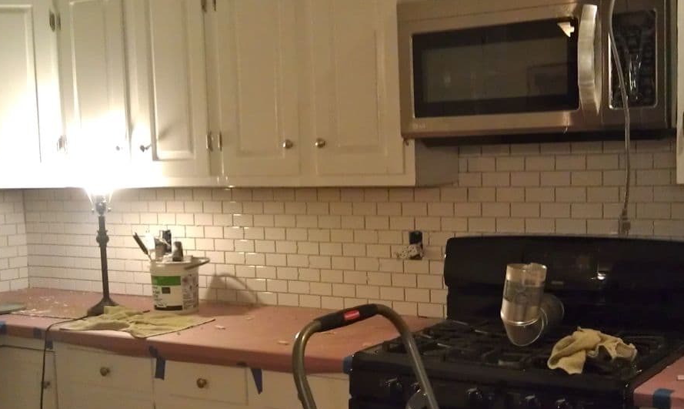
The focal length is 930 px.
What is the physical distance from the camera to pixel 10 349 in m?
3.62

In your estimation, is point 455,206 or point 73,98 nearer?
point 455,206

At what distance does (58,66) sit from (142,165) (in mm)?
624

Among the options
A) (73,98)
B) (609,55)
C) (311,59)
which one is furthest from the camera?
(73,98)

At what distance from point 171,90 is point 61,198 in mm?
1104

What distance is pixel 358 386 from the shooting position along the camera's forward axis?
8.77 feet

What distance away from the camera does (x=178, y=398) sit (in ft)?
10.3

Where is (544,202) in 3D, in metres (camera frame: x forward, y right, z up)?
(3.08, 0.67, 0.01)

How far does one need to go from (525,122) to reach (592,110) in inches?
8.3

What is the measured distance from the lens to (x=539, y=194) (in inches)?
122

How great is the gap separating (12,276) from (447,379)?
268cm

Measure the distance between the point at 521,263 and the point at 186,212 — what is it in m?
1.55

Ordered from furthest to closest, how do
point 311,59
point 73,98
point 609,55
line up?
point 73,98 > point 311,59 > point 609,55

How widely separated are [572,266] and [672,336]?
1.22 feet

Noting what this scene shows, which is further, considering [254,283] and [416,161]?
[254,283]

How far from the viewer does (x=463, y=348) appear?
8.85 feet

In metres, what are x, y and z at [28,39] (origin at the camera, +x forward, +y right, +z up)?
(3.89, -1.30, 0.68)

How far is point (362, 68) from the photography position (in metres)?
3.09

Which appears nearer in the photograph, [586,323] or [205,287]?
[586,323]

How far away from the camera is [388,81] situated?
9.97 ft

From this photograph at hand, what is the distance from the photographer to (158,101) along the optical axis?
11.8 ft

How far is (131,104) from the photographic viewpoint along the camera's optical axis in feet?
12.0

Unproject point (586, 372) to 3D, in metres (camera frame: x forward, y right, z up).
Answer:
(2.38, 0.63, -0.43)
